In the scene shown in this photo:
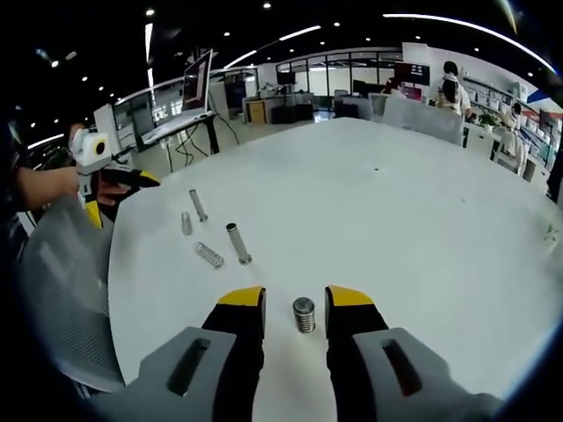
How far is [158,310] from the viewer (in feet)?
0.526

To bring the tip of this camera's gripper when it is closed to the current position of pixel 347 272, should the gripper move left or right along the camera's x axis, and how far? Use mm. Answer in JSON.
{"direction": "right", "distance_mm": 62}

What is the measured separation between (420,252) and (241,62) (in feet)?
21.703

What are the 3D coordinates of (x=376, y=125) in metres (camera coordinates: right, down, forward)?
(0.453, -0.429, 0.816)

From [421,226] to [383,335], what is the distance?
0.798 feet

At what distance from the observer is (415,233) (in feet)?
0.725

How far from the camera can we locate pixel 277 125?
4606 mm

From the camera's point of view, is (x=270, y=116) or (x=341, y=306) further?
(x=270, y=116)

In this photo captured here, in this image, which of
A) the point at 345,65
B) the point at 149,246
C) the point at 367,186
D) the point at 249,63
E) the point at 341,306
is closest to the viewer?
the point at 341,306

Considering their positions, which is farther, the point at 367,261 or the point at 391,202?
the point at 391,202

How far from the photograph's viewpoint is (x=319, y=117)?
4684 millimetres

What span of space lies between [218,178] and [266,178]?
0.422 ft

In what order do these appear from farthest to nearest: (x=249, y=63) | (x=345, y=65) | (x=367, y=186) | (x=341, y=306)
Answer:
(x=249, y=63) → (x=345, y=65) → (x=367, y=186) → (x=341, y=306)

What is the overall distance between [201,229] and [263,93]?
5827 millimetres

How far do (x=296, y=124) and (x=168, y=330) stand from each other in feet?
16.692

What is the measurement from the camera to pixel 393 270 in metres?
0.182

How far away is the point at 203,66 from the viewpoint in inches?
19.00

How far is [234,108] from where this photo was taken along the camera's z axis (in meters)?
5.069

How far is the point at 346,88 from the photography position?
4527 millimetres

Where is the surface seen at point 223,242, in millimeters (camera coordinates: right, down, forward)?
(-93, 48, 253)

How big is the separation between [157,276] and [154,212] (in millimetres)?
203

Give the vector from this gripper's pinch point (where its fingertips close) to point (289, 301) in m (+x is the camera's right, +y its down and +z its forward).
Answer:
(-0.002, 0.033, 0.047)

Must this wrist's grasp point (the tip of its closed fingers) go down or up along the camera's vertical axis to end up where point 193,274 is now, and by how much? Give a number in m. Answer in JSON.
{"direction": "down", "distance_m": 0.024}

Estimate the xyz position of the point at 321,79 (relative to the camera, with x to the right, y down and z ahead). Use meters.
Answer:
(1.023, -3.943, 4.650)

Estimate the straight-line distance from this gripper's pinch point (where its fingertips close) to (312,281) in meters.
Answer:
0.070

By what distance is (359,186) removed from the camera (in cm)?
33.6
